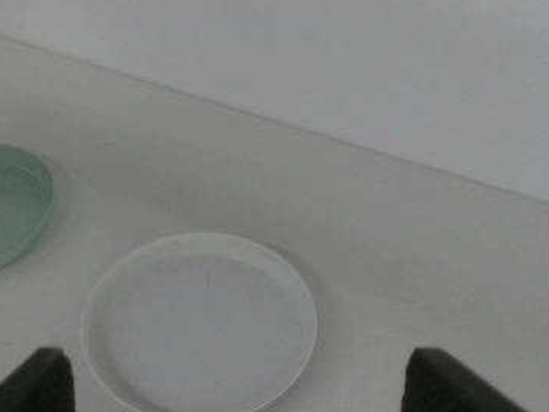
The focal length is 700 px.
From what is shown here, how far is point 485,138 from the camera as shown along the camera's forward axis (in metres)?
0.665

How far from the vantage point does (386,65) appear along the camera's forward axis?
662 millimetres

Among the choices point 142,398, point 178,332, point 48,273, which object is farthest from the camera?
point 48,273

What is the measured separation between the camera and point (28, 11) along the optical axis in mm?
843

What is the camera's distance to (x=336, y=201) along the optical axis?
66.4 centimetres

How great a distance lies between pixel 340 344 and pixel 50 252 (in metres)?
0.270

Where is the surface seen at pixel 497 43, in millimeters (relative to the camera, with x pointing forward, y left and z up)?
(604, -182, 133)

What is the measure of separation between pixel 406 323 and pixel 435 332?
2.2 centimetres

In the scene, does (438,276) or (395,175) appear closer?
(438,276)

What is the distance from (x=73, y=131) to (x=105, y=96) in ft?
0.235

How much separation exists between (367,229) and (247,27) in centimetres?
23.8

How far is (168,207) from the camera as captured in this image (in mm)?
657

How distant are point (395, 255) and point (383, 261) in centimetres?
1.3

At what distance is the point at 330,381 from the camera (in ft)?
1.727

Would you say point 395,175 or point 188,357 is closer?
point 188,357

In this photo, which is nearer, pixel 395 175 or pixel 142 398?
pixel 142 398

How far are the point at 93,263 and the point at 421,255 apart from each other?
0.286 m

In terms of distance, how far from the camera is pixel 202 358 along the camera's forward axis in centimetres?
53.2

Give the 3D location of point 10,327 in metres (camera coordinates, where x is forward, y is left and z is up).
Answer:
(0.554, 0.217, -0.101)

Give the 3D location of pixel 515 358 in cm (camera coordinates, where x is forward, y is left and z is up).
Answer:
(54.7, -17.8, -11.4)

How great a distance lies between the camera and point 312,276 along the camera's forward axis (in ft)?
1.963

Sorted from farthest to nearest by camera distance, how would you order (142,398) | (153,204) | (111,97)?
(111,97) > (153,204) > (142,398)

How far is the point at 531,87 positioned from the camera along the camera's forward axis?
2.015 feet
